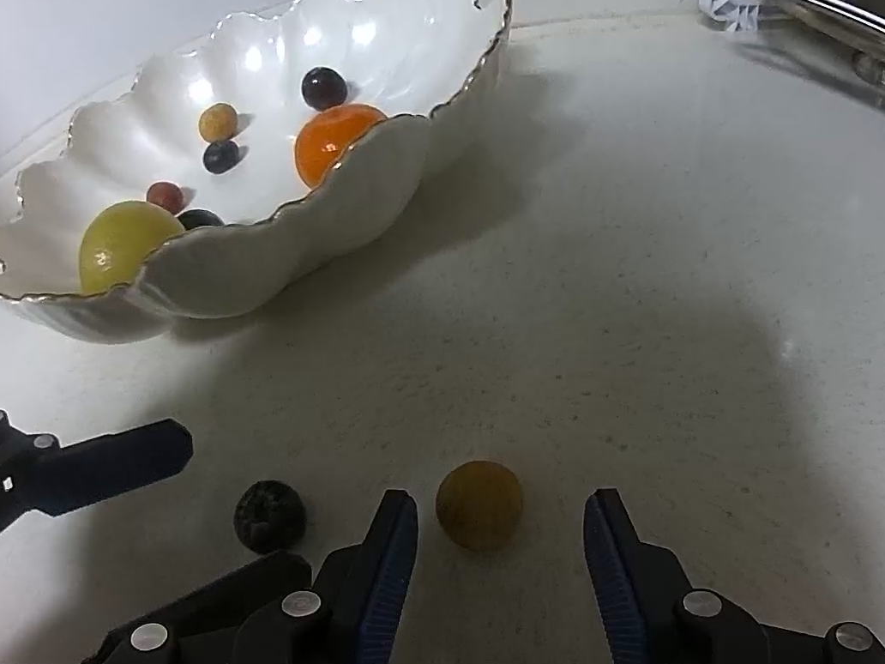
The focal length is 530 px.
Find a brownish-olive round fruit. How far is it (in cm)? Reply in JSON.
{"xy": [480, 497], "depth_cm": 12.5}
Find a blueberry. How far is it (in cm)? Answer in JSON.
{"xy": [270, 516], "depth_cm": 13.1}
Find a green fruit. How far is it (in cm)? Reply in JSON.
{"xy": [117, 241], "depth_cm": 14.7}
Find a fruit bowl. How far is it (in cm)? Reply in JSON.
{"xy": [418, 55], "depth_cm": 25.3}
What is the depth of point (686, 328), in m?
0.168
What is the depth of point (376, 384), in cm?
16.9
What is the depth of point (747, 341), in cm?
16.2
